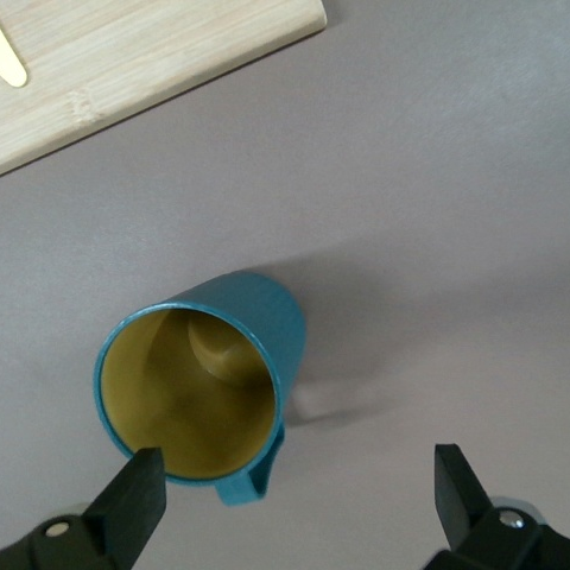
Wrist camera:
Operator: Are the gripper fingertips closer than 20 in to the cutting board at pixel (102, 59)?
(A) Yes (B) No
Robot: (A) Yes
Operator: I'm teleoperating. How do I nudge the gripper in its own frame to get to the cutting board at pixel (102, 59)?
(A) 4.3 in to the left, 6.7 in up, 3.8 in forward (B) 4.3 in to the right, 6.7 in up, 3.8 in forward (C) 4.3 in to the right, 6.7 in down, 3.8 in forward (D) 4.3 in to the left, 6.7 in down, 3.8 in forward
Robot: (A) 4.3 in to the left, 6.7 in up, 3.8 in forward
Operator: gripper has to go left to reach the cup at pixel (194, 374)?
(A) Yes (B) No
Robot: (A) Yes
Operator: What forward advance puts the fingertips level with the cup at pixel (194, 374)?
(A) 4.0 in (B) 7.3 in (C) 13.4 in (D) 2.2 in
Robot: (A) 4.0 in
